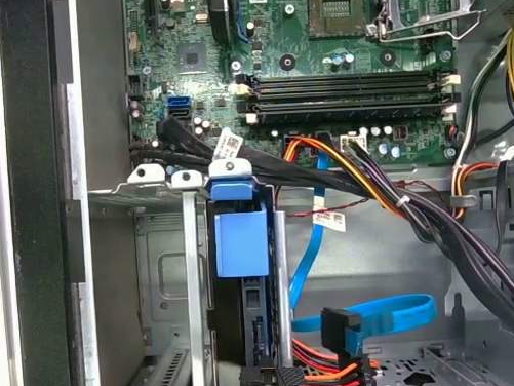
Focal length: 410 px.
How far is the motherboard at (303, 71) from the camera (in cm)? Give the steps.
Physical size ≈ 23.7 cm
Edge pixels: (128, 71), (452, 71)
Apparent size = 452 - 128 = 324 px
Depth = focal length · physical size / apparent size = 410 · 23.7 / 324 = 30.0 cm
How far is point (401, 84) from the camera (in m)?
0.295
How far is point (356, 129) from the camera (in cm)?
29.8
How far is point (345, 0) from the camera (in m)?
0.301
